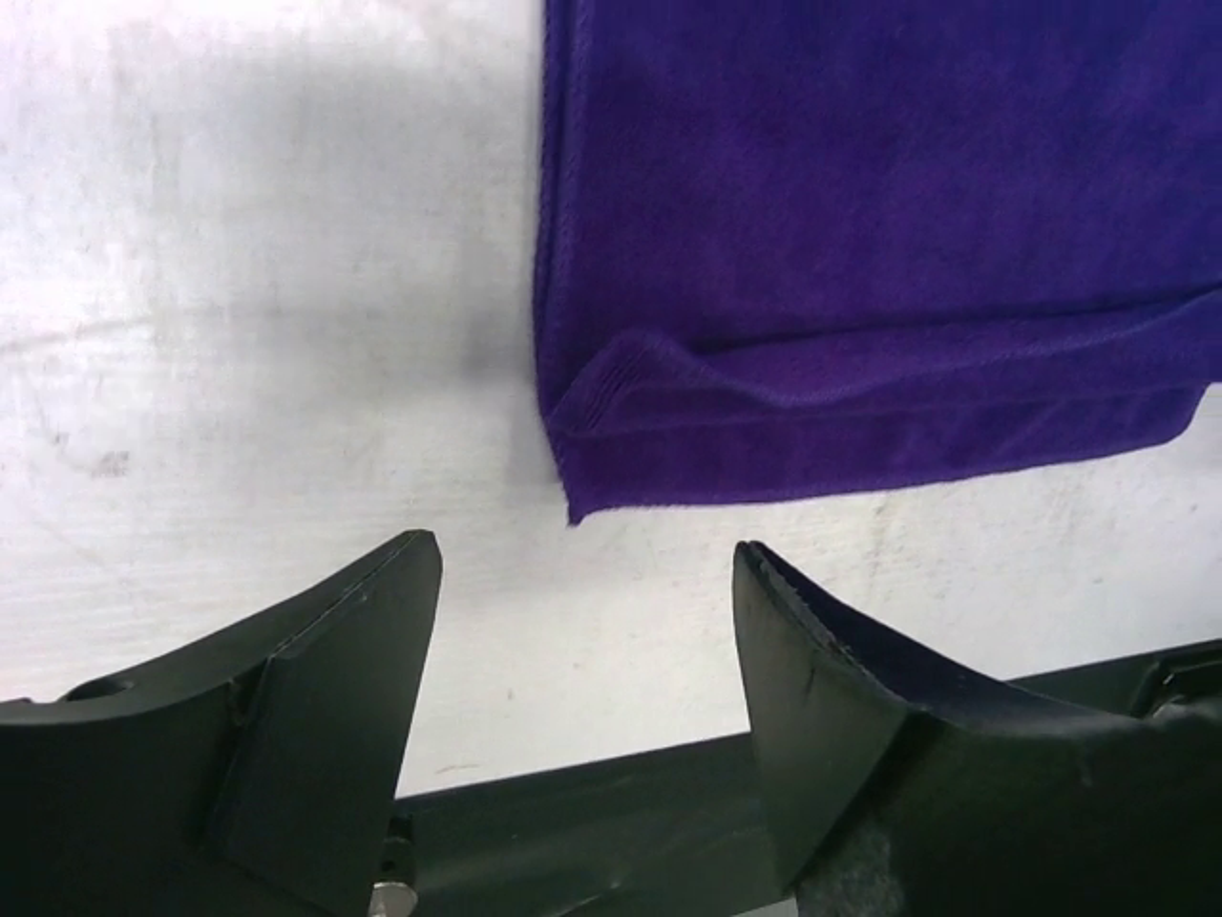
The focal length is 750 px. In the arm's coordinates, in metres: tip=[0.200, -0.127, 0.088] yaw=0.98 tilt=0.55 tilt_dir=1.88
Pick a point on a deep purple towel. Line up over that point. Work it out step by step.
Deep purple towel: pixel (881, 243)
Going straight down, the gripper lands at: (499, 414)
Offset right in the picture: about 0.117 m
Offset up in the picture: about 0.041 m
Picture right, in the arm's axes = (cos(yaw), sin(yaw)) = (cos(0.98), sin(0.98)) = (0.557, 0.830)
Picture up, in the arm's axes = (-sin(yaw), cos(yaw)) = (-0.830, 0.557)
Move = offset right * picture right + offset up * picture up = 0.117 * (0.557, 0.830) + 0.041 * (-0.830, 0.557) = (0.031, 0.120) m
New position = tip + move = (0.200, -0.127) + (0.031, 0.120) = (0.231, -0.007) m
Length of the move = sqrt(0.031^2 + 0.120^2) = 0.124 m
Lined up to begin with (within 0.02 m)? 0.124 >= 0.02, so no
